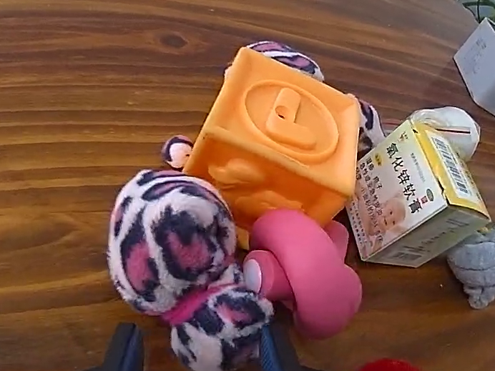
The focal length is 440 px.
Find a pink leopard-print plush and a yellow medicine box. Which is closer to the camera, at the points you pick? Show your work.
Pink leopard-print plush: pixel (169, 248), depth ~ 11.2 cm
Yellow medicine box: pixel (416, 194), depth ~ 16.5 cm
Depths: 11.2 < 16.5
Closer: pink leopard-print plush
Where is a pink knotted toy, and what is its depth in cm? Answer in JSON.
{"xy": [302, 269], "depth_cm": 12.1}
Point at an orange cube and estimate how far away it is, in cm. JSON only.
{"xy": [277, 141], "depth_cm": 14.4}
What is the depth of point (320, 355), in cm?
16.8
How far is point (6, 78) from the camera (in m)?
0.193
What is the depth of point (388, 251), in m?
0.184
